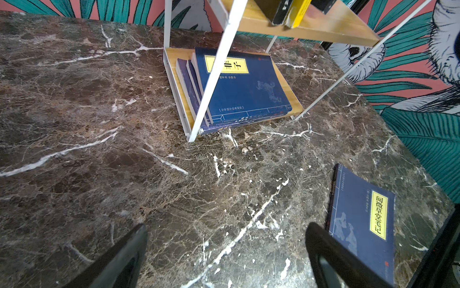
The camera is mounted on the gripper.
If the camera image were accidentally flipped horizontally twice, which side of the gripper would the black book seen at (277, 12) be on, right or left? -> right
If the image were rotated 180 degrees, which side of the navy book seen at (360, 223) would the black book seen at (277, 12) be on, left or right? -> right
Would the black book seen at (277, 12) lead if the navy book seen at (360, 223) and the black book seen at (277, 12) got reeled in toward the camera together? -> yes
Zoomed in at the top of this image and scrolling down, which of the black book seen at (277, 12) or the navy book seen at (360, 223) comes into view first? -> the black book
